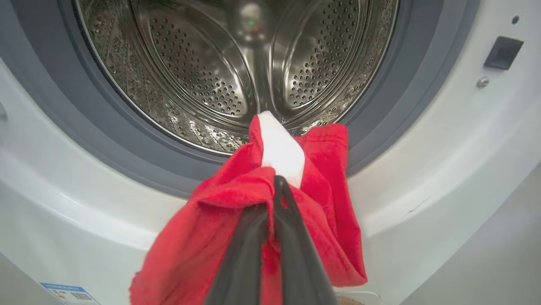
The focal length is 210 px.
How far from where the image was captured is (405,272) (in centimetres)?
26.6

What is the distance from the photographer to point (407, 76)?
0.496ft

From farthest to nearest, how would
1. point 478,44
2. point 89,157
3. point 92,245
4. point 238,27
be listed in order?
point 238,27, point 92,245, point 89,157, point 478,44

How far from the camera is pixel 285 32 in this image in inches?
17.11

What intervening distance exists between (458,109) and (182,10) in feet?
1.492

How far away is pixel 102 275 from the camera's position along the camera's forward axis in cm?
27.3

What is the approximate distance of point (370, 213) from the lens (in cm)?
22.0

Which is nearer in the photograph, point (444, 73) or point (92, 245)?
point (444, 73)

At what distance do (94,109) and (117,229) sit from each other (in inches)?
5.31

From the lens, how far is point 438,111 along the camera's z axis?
0.160 metres

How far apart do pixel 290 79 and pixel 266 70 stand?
0.202ft

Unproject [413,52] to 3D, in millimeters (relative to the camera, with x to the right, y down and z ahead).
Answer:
(103, -68, 146)

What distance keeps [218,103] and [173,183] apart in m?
0.342

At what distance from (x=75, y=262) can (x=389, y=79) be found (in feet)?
1.365

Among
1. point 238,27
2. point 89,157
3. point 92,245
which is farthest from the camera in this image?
point 238,27

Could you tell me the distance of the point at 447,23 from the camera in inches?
4.89

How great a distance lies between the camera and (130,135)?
20.4 centimetres

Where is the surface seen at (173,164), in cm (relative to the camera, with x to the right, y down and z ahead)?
(-10.2, 1.9, 21.7)

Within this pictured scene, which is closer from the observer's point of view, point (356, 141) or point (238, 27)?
point (356, 141)

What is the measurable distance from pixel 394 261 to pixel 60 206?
1.245 ft

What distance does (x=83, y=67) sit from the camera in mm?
178

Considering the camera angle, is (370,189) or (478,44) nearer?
(478,44)

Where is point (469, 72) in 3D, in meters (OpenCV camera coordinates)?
(0.144, -0.054, 0.142)
